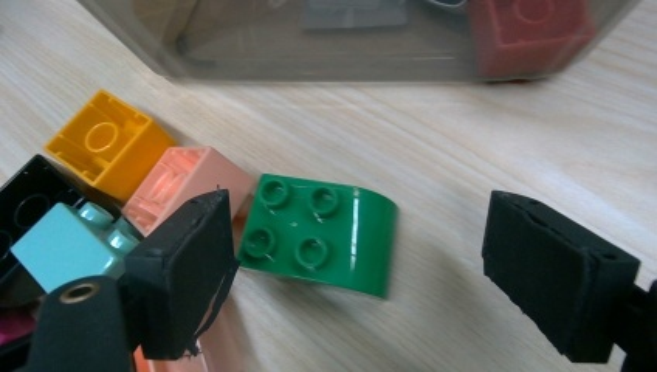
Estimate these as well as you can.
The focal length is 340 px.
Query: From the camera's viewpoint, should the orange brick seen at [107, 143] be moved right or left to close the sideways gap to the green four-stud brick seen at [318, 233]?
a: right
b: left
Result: a
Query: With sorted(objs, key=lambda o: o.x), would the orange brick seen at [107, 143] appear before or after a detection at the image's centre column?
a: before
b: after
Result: a
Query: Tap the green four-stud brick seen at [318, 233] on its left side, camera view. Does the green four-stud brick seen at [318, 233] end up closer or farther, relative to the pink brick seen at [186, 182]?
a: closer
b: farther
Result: b
